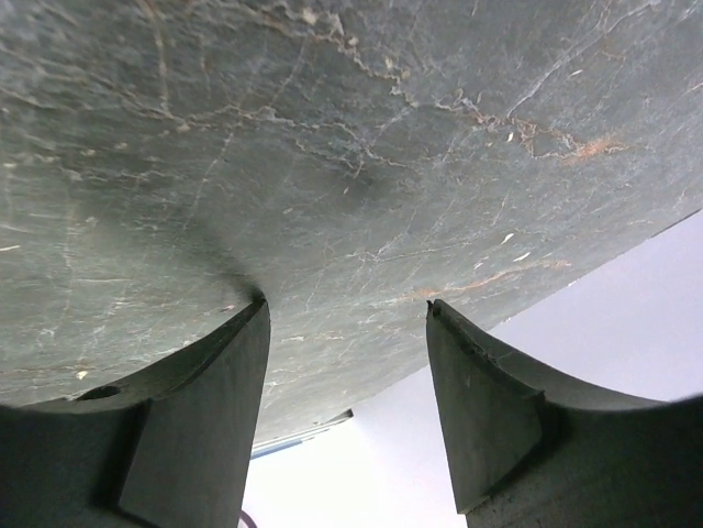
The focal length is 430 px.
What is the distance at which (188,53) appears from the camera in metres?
0.063

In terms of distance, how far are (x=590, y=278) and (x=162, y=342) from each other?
0.398 meters

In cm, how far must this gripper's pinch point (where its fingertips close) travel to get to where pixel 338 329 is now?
6.5

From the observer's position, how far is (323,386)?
1.060 feet

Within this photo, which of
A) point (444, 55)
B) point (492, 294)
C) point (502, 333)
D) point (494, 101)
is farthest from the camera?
point (502, 333)

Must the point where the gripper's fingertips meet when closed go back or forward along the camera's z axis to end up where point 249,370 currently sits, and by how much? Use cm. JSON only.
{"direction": "back", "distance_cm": 3.0}

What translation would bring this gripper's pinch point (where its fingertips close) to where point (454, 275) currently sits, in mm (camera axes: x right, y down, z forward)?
(53, -12, 65)

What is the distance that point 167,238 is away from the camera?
3.82 inches

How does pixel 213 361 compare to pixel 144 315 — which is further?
pixel 144 315

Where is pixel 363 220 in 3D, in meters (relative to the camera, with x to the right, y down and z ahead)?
(0.003, -0.013, 0.128)

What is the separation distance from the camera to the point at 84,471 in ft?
0.170

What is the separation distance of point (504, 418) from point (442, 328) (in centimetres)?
5.1

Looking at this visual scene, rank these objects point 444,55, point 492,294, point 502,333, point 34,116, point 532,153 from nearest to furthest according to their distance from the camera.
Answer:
1. point 34,116
2. point 444,55
3. point 532,153
4. point 492,294
5. point 502,333

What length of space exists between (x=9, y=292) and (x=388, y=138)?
89 millimetres

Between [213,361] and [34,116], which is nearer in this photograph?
[34,116]

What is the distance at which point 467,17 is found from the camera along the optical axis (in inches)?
3.07

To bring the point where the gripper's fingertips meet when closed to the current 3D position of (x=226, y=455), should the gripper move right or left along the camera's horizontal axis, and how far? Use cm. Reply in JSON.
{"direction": "left", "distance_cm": 2.7}

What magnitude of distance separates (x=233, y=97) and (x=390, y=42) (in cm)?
2.9

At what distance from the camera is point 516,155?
133 millimetres

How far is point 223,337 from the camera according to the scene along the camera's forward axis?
0.355ft

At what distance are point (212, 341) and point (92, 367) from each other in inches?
2.40

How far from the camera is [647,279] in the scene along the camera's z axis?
39.3 cm

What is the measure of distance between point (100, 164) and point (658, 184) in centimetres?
26.2

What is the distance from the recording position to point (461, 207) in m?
0.149

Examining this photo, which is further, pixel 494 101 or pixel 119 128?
pixel 494 101

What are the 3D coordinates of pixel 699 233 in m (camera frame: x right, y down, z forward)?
(0.304, -0.028, 0.371)

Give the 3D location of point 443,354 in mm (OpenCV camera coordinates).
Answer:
(26, 26, 123)
